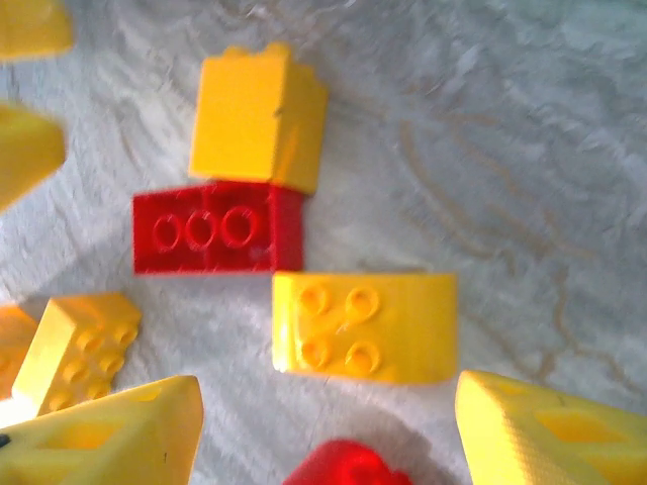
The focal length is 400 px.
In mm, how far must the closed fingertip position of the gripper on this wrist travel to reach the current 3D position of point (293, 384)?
58

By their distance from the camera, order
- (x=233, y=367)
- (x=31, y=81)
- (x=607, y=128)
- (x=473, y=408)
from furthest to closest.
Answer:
(x=31, y=81) > (x=233, y=367) > (x=607, y=128) > (x=473, y=408)

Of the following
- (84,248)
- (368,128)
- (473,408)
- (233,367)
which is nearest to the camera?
(473,408)

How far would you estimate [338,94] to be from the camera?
0.143 meters

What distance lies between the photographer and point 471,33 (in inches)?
4.90

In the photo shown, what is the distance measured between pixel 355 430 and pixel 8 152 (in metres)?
0.131

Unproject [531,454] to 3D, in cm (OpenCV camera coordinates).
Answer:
(3.3, 3.3, 6.2)

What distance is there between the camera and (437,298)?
11.4 cm

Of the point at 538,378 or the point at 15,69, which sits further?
the point at 15,69

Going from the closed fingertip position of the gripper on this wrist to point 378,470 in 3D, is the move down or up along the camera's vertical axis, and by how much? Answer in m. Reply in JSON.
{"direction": "down", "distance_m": 0.038}

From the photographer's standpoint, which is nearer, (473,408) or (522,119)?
(473,408)

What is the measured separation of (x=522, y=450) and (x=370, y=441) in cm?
8.0

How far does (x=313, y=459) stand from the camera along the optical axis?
0.126m

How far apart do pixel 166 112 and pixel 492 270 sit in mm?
150

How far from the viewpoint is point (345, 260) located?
14.0 cm

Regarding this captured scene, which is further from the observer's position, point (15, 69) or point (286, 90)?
point (15, 69)

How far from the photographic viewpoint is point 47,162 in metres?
0.107

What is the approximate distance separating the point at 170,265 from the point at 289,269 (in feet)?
0.155

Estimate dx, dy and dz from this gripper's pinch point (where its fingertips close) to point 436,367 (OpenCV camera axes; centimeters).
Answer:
(3.1, 0.1, 2.2)

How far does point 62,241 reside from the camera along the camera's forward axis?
20.2 cm

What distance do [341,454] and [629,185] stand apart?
0.384 ft

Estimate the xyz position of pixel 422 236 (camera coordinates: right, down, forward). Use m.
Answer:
(0.032, -0.002, 0.129)

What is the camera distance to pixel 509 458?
0.226 feet

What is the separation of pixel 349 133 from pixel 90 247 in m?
0.141

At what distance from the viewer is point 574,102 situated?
0.370 ft

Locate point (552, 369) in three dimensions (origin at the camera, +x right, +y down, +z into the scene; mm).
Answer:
(66, 37, 113)

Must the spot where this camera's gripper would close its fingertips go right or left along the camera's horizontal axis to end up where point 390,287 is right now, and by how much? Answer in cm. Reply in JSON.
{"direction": "right", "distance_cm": 1.8}
